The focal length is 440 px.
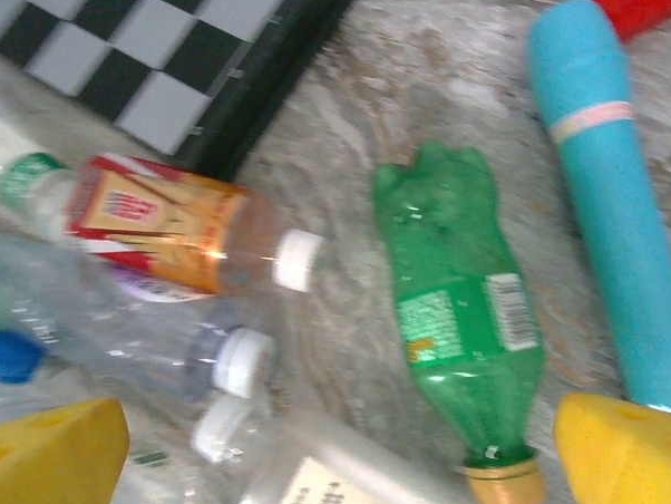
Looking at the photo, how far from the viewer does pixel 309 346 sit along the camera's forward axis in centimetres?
24.4

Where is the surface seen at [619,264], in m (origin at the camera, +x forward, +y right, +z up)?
(0.199, 0.131, -0.006)

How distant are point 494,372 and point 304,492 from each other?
0.089 meters

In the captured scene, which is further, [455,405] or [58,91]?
[58,91]

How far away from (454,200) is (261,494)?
0.487 feet

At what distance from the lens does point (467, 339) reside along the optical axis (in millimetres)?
173

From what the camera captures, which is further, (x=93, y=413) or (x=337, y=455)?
(x=337, y=455)

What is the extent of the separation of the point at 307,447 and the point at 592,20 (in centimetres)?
24.3

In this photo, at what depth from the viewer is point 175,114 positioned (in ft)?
0.802

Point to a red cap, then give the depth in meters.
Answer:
[639,5], 0.234 meters

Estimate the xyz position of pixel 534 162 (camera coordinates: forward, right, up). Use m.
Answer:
(0.246, 0.113, 0.051)

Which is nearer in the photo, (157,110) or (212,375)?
(212,375)

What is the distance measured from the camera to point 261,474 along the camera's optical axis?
0.179m

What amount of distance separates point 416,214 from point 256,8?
159 millimetres

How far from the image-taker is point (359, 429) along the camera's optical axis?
0.754 feet

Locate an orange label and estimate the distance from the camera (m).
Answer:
(164, 224), 0.211 m

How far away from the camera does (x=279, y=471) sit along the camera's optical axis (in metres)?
0.177

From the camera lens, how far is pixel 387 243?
208mm

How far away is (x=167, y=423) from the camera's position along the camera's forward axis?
0.246m
